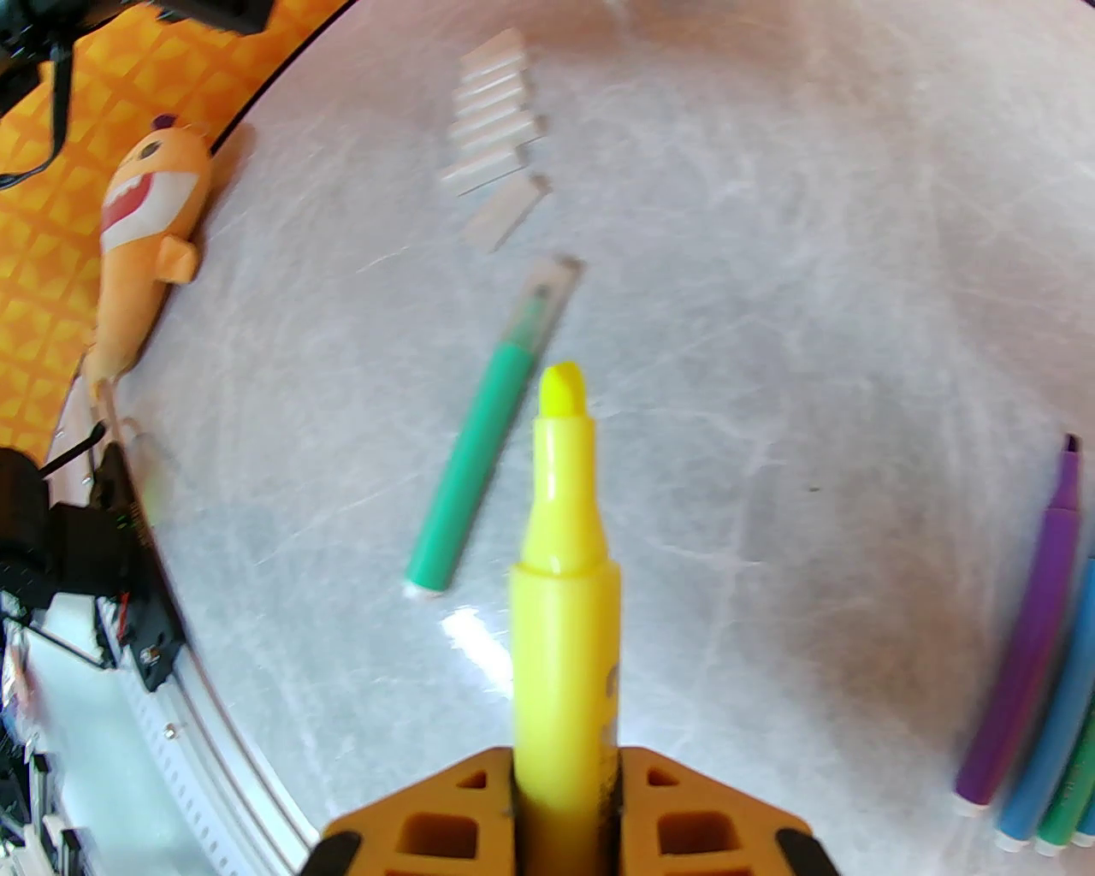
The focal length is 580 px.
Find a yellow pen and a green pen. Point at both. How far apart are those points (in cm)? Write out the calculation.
Yellow pen: pixel (565, 582), depth ≈ 6.7 cm
Green pen: pixel (442, 536), depth ≈ 19.6 cm
Difference across the image ≈ 4.1 cm
Depth difference = 19.6 - 6.7 = 12.9 cm
Distance = √(difference across the image² + depth difference²) = √(4.1² + 12.9²) = 13.5 cm
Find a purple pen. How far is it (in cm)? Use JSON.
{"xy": [997, 743], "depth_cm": 11.0}
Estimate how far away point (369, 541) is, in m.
0.224
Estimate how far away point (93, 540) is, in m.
0.266
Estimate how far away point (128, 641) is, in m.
0.286
